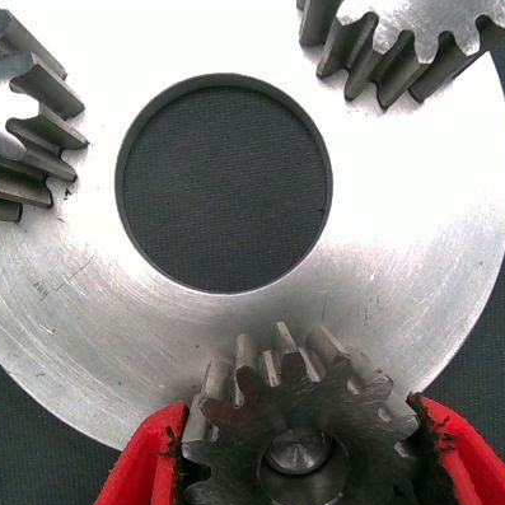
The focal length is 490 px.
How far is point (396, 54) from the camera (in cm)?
9.4
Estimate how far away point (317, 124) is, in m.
0.111
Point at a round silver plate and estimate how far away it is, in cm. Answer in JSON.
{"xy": [107, 340], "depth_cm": 11.4}
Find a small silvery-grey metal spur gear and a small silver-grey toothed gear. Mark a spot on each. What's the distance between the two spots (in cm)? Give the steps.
Small silvery-grey metal spur gear: at (331, 408), depth: about 7.9 cm
Small silver-grey toothed gear: at (398, 40), depth: about 8.8 cm
Difference across the image: about 6.6 cm
Depth difference = 8.8 - 7.9 = 0.9 cm
Distance = sqrt(difference across the image^2 + depth difference^2) = sqrt(6.6^2 + 0.9^2) = 6.7 cm
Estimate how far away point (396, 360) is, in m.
0.116
